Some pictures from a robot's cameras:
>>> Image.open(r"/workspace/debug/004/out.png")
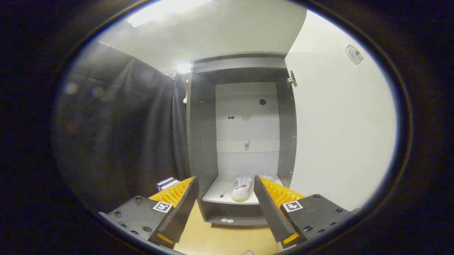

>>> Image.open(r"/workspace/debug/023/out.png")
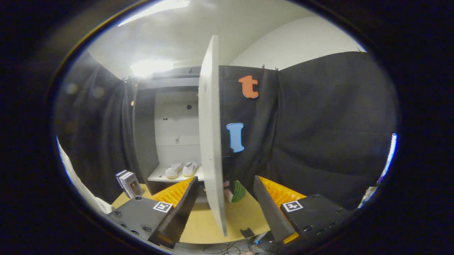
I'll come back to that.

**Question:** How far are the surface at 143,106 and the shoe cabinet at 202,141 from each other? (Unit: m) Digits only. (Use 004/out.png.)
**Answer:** 0.635

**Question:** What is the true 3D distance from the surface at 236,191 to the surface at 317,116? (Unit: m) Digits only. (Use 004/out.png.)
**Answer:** 0.379

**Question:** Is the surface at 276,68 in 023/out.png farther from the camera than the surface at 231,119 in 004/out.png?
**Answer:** yes

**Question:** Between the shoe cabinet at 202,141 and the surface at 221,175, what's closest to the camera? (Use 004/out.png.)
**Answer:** shoe cabinet at 202,141

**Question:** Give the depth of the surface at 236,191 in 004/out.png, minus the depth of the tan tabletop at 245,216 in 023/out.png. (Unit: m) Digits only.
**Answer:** -0.154

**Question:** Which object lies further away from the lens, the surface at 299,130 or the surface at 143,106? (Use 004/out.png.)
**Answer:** surface at 143,106

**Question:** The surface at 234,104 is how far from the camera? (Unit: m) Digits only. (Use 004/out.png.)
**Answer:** 0.647

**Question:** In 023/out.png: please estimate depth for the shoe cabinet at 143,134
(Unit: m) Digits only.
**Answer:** 0.528

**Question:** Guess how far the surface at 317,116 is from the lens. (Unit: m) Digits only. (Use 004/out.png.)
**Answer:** 0.211

